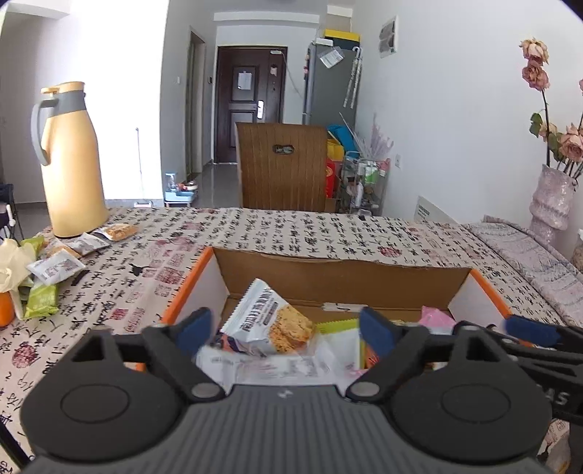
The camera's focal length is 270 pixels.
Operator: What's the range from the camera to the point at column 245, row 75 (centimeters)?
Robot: 384.3 cm
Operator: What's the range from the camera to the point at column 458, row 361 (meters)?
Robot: 0.064 m
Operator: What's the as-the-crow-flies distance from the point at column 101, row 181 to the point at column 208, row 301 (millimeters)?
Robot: 415 mm
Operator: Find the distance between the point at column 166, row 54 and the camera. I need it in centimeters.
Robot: 197.7 cm
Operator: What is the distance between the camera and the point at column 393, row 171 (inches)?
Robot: 70.8 in
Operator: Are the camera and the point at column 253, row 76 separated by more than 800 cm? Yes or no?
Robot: No
